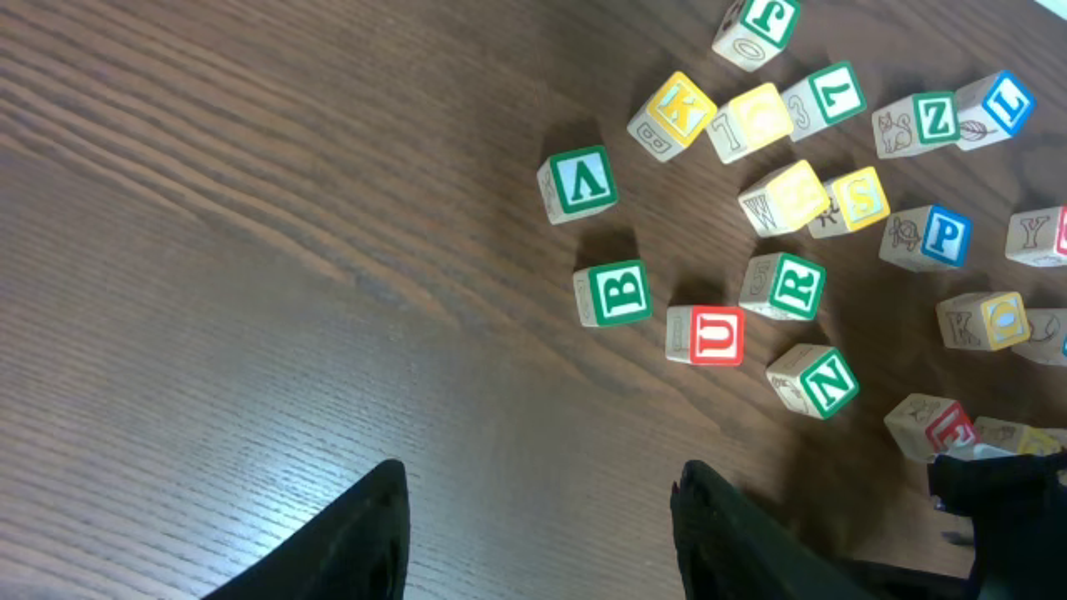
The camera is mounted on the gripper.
(1) Of the two sideways gaps around the wooden cube at x=787, y=199, is the gap to the left border the larger one?
Solution: Yes.
(2) The wooden cube at x=787, y=199 lands on which side, left or right, if the image is flipped side-to-side?
Solution: Left.
